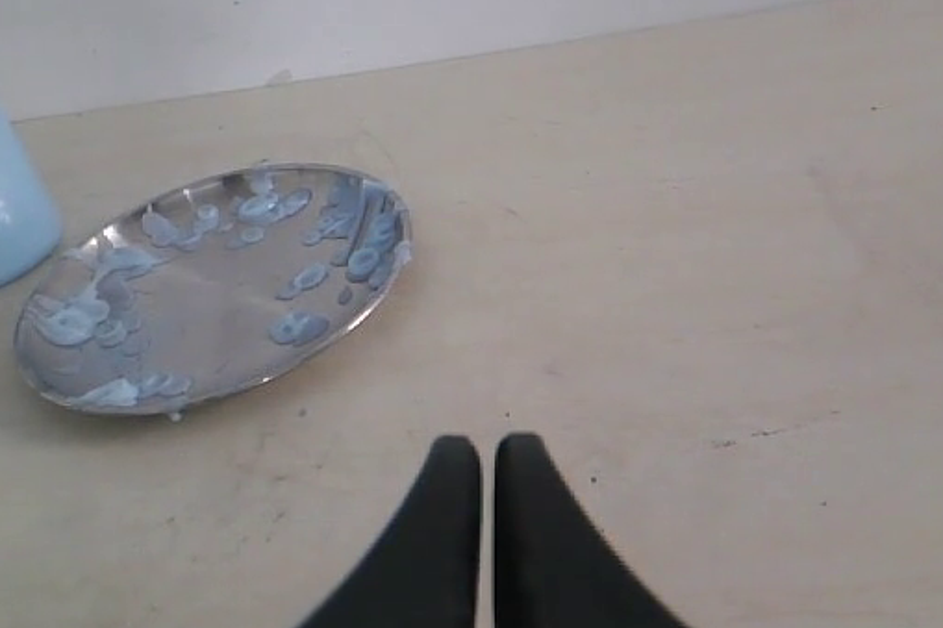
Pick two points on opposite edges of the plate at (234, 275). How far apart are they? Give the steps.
Real size: about 20.5 cm
Edge pixels: (18, 363), (406, 214)
Size in pixels = sqrt((406 - 18)^2 + (363 - 214)^2) = 416 px
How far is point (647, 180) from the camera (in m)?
0.512
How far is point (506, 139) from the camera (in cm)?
58.4
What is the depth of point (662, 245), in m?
0.459
